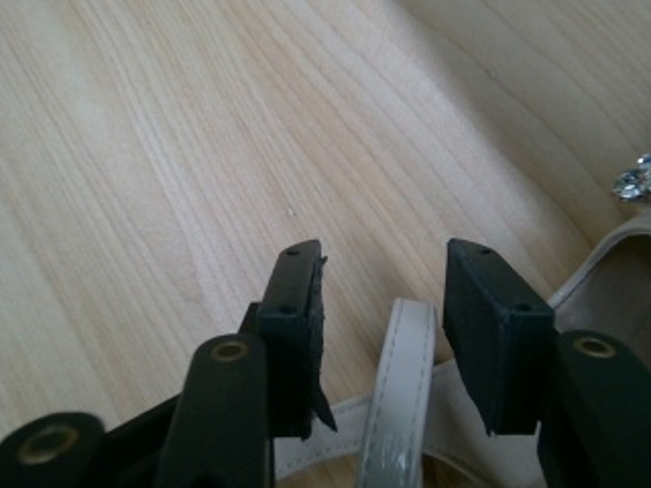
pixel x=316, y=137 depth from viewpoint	14 centimetres
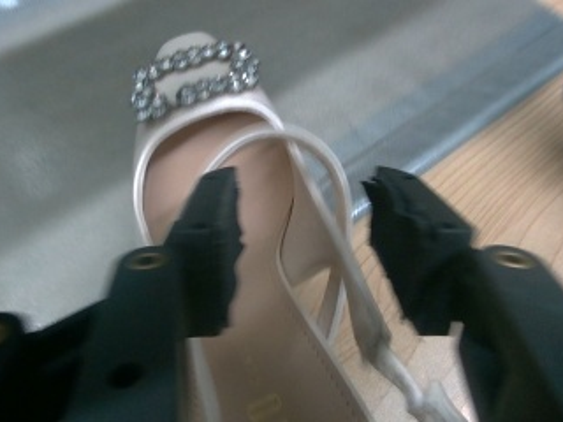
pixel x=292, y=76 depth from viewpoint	23 centimetres
